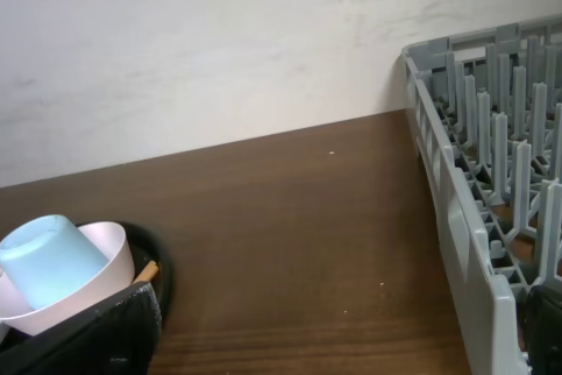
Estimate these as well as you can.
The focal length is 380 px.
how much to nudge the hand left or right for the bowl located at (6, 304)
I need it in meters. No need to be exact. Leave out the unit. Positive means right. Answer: -0.29
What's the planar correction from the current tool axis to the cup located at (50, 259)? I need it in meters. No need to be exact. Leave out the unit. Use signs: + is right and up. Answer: (-0.25, -0.14)
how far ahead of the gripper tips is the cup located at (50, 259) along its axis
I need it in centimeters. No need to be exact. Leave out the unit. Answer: 19
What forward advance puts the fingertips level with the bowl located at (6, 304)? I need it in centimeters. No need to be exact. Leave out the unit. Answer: 17
